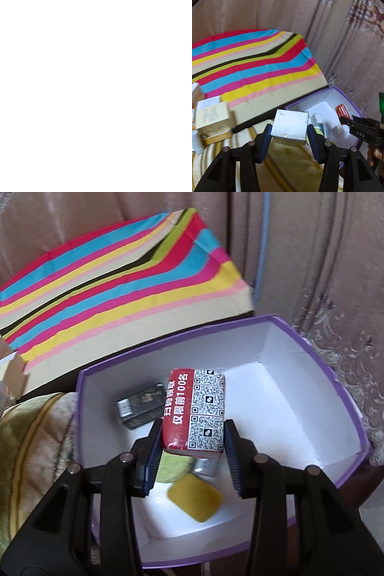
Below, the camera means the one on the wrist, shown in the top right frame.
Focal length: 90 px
[request] closer to camera: the white carton near (290, 127) or point (293, 87)?
[reply] the white carton near (290, 127)
[request] Checking: how far is point (265, 91) from my camera right now?
[reply] 29.1 centimeters
[request] distance camera point (237, 59)
[reply] 40.9 centimeters
[request] Point (262, 107): more than 20 centimeters from the lens or not? Write 1 for yes and 0 for no.
[reply] 1
